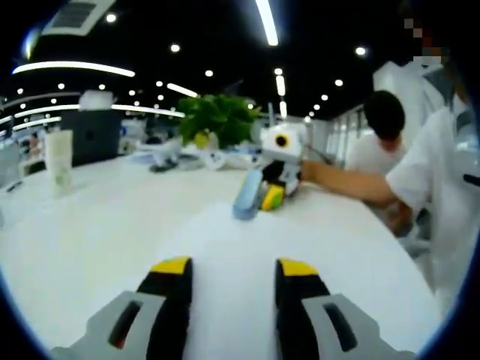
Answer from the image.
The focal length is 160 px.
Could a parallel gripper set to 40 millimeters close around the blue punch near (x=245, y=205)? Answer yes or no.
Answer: Yes.
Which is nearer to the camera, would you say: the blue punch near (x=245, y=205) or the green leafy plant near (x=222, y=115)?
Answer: The blue punch sits closer.
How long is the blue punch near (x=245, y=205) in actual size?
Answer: 6.9 centimeters, roughly.
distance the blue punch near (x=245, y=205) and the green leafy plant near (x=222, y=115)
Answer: ~36.2 centimeters
